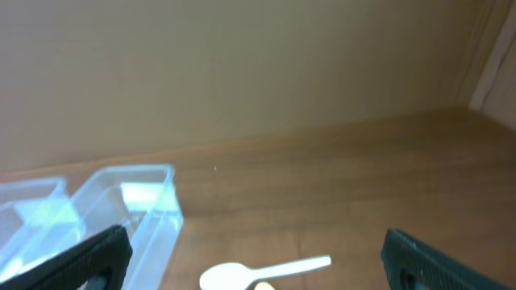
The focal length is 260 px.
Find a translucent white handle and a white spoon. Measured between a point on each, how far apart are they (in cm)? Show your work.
Translucent white handle: at (305, 265), depth ≈ 33.7 cm
White spoon: at (228, 276), depth ≈ 32.5 cm
Gap in the image plane ≈ 9.8 cm
Depth gap = 33.7 - 32.5 = 1.2 cm
Straight-line distance = sqrt(gap in the image plane^2 + depth gap^2) = sqrt(9.8^2 + 1.2^2) = 9.9 cm
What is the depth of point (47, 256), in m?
0.339
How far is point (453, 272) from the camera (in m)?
0.063
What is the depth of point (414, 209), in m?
0.395
